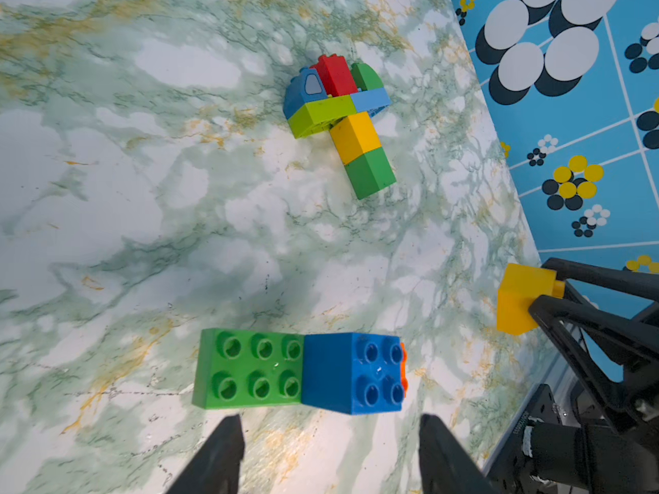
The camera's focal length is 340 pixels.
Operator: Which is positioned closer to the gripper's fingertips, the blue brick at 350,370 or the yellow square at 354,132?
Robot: The blue brick
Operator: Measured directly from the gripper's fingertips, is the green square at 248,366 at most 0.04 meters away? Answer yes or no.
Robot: No
